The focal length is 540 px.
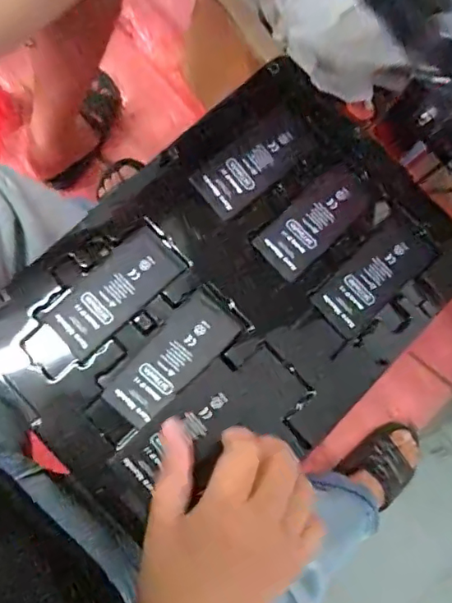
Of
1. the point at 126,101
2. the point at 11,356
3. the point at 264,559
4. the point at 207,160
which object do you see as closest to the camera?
the point at 264,559

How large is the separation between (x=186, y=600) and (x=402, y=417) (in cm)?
82.3

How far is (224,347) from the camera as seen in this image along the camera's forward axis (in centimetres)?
37.5

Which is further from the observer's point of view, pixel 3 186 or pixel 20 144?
pixel 20 144

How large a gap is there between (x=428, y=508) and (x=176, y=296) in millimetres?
901

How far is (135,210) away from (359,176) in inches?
6.85

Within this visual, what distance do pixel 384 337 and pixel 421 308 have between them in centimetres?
3.8

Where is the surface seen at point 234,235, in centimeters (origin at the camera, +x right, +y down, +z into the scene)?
(0.6, -4.9, 39.7)

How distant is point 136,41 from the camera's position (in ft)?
3.401

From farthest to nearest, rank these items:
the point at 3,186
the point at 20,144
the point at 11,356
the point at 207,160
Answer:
the point at 20,144 → the point at 3,186 → the point at 207,160 → the point at 11,356

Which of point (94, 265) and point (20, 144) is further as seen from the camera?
point (20, 144)

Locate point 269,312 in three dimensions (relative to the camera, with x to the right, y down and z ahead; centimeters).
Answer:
(3.1, 0.8, 38.5)

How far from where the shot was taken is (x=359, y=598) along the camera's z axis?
967 millimetres

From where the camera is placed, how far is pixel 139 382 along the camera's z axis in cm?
36.4

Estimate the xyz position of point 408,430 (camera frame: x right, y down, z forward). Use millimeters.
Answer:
(338, 239, 1009)

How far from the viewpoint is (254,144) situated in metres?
0.408

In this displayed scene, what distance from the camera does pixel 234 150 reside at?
40.2 centimetres

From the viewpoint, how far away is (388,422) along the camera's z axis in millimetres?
1018

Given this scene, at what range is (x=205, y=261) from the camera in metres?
0.390

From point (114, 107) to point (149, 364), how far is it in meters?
0.798

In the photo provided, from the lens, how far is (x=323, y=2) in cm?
76.1

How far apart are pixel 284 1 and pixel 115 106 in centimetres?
39.2
